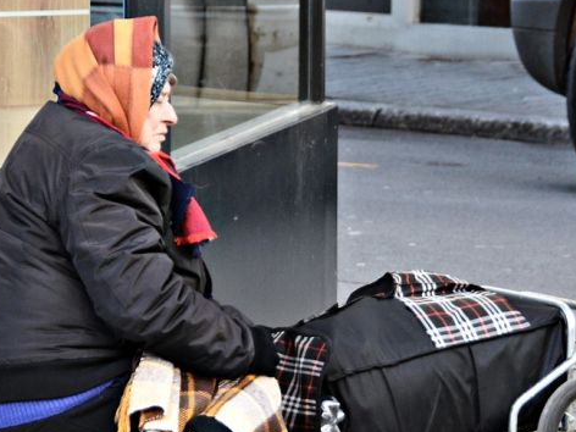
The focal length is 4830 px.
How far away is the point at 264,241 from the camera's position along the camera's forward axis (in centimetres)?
1395

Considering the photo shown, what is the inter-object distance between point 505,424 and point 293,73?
4.26 m

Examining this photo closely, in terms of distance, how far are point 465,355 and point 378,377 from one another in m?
0.31

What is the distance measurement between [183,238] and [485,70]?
27702mm

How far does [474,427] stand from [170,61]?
1.21 m

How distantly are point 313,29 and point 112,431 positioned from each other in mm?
5417

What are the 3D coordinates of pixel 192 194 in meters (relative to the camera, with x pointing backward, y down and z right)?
(-10.87, -0.05, -0.22)

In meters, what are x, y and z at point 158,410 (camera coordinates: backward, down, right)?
(-10.45, 0.42, -0.28)

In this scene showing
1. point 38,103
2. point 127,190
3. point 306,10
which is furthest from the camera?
point 306,10

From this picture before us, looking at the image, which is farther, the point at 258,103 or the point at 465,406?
the point at 258,103

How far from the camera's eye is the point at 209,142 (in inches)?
536

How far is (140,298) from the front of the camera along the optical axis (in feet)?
33.7

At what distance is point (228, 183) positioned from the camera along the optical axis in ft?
44.1

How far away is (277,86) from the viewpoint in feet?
49.9

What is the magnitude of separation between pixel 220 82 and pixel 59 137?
144 inches

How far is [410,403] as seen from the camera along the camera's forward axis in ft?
36.3

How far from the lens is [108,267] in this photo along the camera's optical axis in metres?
10.3

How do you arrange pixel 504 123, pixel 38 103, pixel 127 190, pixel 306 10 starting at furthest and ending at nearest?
pixel 504 123, pixel 306 10, pixel 38 103, pixel 127 190

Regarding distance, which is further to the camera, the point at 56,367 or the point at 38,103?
the point at 38,103

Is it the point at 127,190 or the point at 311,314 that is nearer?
the point at 127,190

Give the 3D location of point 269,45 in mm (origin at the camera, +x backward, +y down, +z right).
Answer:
(-15184, -535, -60)

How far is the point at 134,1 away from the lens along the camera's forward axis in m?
13.0

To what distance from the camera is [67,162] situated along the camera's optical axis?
412 inches
